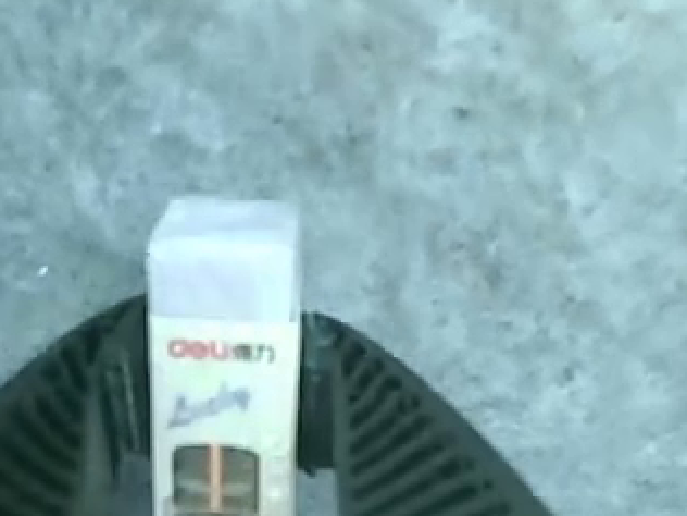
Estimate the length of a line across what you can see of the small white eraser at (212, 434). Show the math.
Actual span ≈ 1.7 cm
Edge pixels: (151, 434), (296, 434)
Apparent span = 296 - 151 = 145 px
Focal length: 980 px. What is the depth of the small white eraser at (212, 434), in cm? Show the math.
Depth = focal length * actual span / apparent span = 980 * 1.7 / 145 = 11.5 cm
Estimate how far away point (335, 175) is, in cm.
13.1
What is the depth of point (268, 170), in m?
0.130
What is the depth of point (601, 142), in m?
0.132
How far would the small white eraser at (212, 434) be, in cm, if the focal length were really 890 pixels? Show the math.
Depth = focal length * actual span / apparent span = 890 * 1.7 / 145 = 10.4 cm
